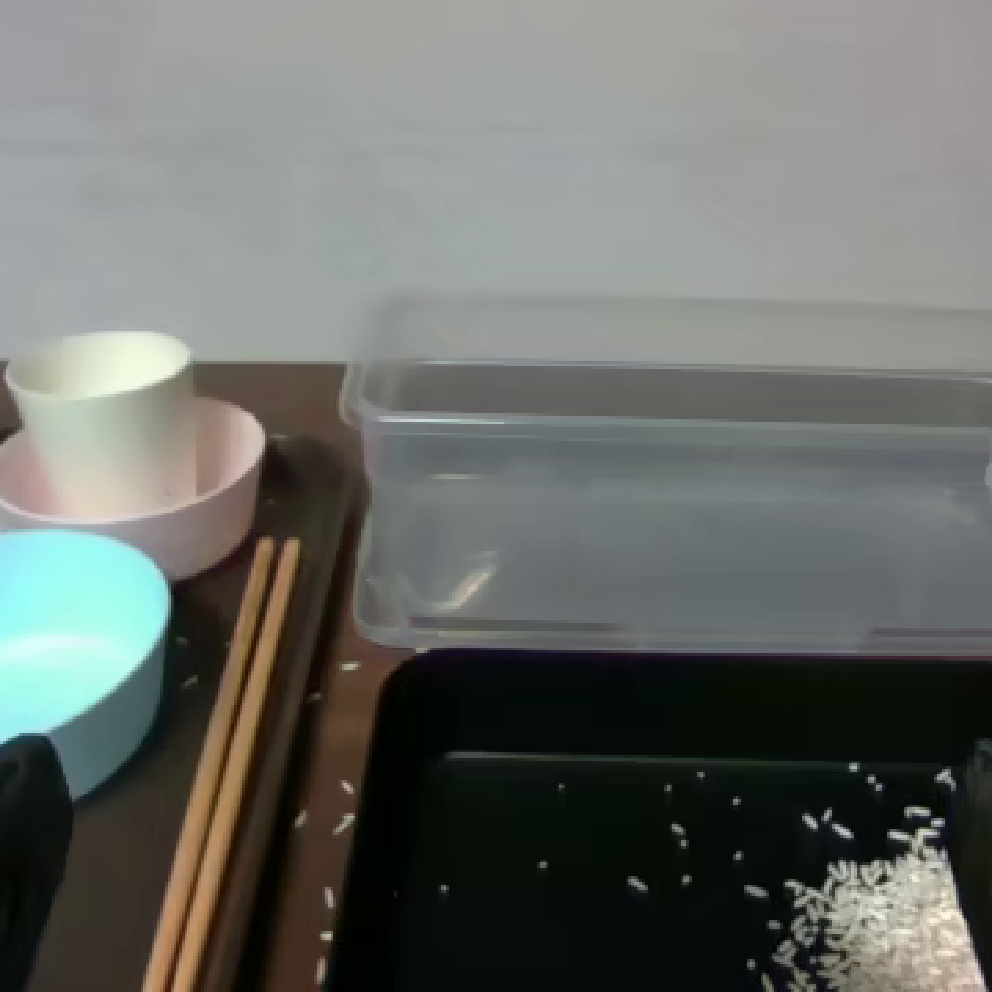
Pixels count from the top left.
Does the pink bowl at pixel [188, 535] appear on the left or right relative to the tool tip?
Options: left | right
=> left
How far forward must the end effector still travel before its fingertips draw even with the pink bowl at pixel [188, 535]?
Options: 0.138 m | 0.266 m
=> 0.266 m
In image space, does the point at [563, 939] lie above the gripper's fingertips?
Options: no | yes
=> no
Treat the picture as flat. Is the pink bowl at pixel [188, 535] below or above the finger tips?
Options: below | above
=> above
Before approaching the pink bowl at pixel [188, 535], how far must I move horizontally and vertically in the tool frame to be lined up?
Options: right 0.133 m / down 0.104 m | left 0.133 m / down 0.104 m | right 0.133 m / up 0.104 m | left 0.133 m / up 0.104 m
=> left 0.133 m / down 0.104 m
